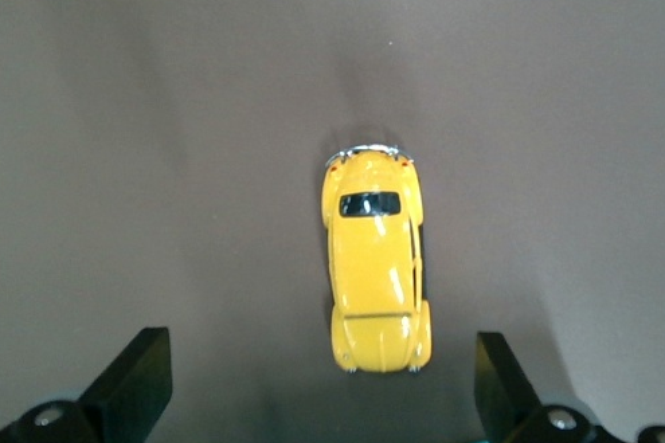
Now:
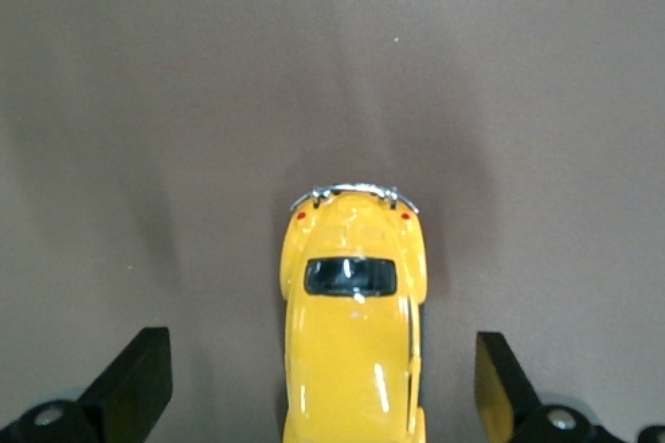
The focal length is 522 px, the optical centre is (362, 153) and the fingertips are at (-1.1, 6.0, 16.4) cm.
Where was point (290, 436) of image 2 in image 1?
[336, 322]
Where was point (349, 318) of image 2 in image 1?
[370, 232]
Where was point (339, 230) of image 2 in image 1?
[360, 175]
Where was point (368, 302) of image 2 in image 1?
[383, 219]
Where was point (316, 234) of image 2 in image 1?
[344, 179]
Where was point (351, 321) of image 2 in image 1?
[372, 233]
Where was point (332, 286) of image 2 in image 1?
[358, 211]
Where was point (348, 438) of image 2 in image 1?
[375, 315]
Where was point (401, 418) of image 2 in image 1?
[410, 297]
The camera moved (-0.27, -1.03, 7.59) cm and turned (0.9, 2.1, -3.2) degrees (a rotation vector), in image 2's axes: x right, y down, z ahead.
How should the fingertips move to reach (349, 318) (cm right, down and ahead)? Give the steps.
In image 1: (370, 232)
Lens distortion: small
Without the rotation = (370, 232) rotated by (-0.9, -2.1, 3.2) degrees = (346, 240)
Parallax in y = 240 - 318 = -78 px
Pixels from centre = 240 - 153 = 87 px
Depth = (focal length · move down - pixels from centre · move ahead) / parallax = (522 · (-1.03) - 87 · 7.59) / (-78) = (-537.66 - 660.33) / (-78) = -1197.99 / (-78) = 15.4 cm
Right of the camera = (x - centre x) · depth / focal length = (349 - 362) · 15.4 / 522 = -0.4 cm
Down from the camera = (y - centre y) · depth / focal length = (318 - 153) · 15.4 / 522 = 4.9 cm
Offset = (right, down, depth) - fingertips = (-0.4, 4.9, 15.4) - (-1.1, 6.0, 16.4) = (0.7, -1.1, -1.0) cm
Between the fingers? maybe
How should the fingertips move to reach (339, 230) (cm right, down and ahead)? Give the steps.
In image 1: (360, 175)
Lens distortion: small
Without the rotation = (360, 175) rotated by (-0.9, -2.1, 3.2) degrees = (339, 183)
Parallax in y = 183 - 230 = -47 px
Pixels from centre = 183 - 153 = 30 px
Depth = (focal length · move down - pixels from centre · move ahead) / parallax = (522 · (-1.03) - 30 · 7.59) / (-47) = (-537.66 - 227.7) / (-47) = -765.36 / (-47) = 16.3 cm
Right of the camera = (x - centre x) · depth / focal length = (339 - 362) · 16.3 / 522 = -0.7 cm
Down from the camera = (y - centre y) · depth / focal length = (230 - 153) · 16.3 / 522 = 2.4 cm
Offset = (right, down, depth) - fingertips = (-0.7, 2.4, 16.3) - (-1.1, 6.0, 16.4) = (0.4, -3.6, -0.1) cm
Between the fingers? no
